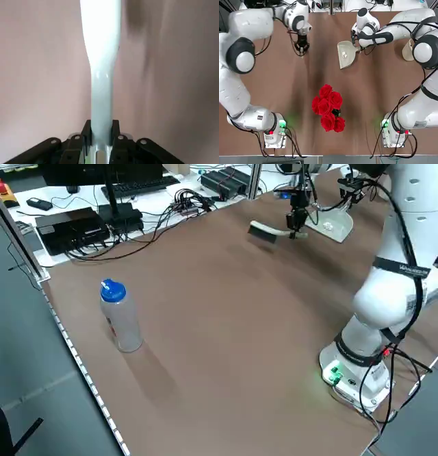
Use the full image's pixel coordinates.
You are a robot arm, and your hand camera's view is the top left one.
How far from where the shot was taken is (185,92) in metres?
0.277

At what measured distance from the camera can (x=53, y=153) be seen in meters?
0.098

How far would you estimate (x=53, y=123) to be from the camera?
1.273 feet

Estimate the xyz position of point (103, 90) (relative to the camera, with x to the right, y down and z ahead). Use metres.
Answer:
(-0.007, 0.007, 0.143)

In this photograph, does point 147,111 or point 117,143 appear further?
point 147,111

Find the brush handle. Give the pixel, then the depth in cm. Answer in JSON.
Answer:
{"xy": [102, 68], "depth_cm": 13.9}

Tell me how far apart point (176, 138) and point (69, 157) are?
13.09 inches

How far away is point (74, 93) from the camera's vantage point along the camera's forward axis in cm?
32.7

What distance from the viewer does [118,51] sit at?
0.816 feet

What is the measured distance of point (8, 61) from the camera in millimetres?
330

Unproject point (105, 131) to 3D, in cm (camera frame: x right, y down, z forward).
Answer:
(-0.5, 5.4, 15.0)

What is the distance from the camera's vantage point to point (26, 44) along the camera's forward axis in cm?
29.7

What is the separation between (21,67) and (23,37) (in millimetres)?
78

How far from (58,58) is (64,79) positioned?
0.052 metres

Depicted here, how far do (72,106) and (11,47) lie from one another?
7.89 inches

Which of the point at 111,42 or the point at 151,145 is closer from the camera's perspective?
the point at 151,145

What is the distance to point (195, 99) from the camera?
281 millimetres
